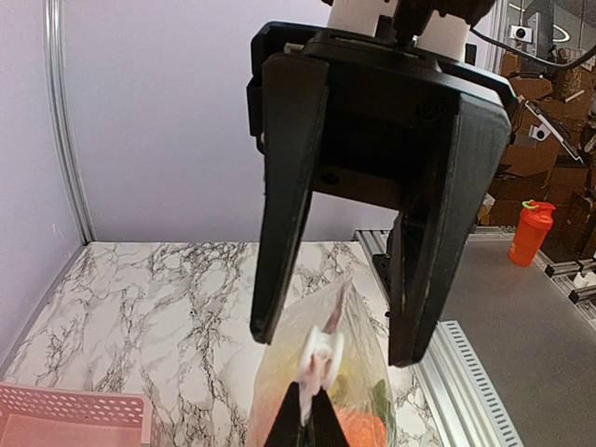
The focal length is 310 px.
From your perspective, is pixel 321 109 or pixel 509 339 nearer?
pixel 321 109

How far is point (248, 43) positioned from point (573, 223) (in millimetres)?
2912

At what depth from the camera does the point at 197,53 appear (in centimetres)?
55.5

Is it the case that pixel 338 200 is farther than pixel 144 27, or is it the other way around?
pixel 338 200

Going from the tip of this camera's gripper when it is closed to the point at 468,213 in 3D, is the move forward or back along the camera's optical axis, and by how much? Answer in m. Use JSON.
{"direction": "back", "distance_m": 0.018}

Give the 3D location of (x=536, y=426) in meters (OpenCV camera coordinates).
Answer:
(0.360, 0.304, 0.327)

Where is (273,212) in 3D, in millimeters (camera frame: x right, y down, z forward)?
(-7, -4, 77)

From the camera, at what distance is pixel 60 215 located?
0.604 meters

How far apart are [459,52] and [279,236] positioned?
0.306 ft

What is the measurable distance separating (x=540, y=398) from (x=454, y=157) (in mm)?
549

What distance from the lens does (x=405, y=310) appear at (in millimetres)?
83

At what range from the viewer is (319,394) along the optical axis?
8.1 cm

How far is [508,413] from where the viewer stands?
358 millimetres

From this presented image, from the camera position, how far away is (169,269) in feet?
2.080

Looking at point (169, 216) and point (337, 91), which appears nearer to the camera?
point (337, 91)

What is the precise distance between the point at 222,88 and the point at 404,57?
1.958ft

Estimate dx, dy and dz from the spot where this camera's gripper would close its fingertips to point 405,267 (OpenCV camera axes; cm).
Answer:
(3.4, -4.0, 1.0)

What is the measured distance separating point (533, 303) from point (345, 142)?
70.8cm

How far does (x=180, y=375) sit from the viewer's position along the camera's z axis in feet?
1.370

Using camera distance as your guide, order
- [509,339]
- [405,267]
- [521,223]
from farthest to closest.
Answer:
[521,223]
[509,339]
[405,267]

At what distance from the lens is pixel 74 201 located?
655 millimetres

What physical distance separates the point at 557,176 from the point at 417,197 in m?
2.772

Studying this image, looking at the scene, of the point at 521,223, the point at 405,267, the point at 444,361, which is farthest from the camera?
the point at 521,223

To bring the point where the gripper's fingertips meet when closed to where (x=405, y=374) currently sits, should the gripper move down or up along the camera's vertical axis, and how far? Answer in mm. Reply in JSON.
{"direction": "down", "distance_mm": 173}

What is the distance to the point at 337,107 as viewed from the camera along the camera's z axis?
0.097m

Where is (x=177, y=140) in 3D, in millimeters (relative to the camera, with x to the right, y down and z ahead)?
(-281, -200, 644)

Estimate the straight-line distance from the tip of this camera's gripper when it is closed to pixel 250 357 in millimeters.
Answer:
405
